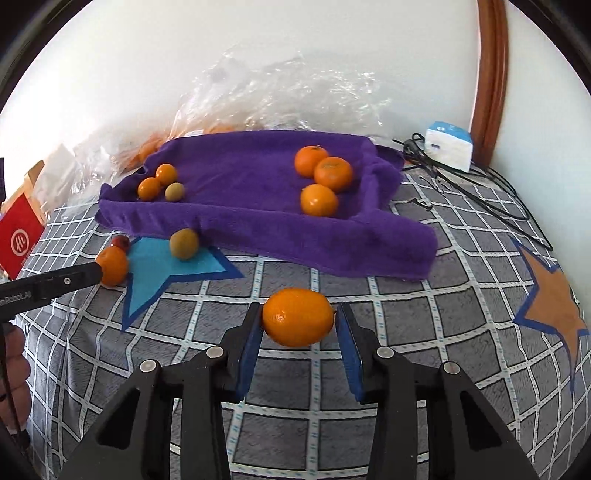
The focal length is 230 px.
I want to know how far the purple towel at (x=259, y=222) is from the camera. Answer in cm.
16.8 centimeters
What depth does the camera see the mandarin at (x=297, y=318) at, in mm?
105 millimeters
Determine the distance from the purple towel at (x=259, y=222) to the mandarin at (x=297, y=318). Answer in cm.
8.8 centimeters
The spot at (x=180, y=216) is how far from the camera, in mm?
183 millimeters
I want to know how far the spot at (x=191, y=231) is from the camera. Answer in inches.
7.1 inches
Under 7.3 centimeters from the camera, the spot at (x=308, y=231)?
no
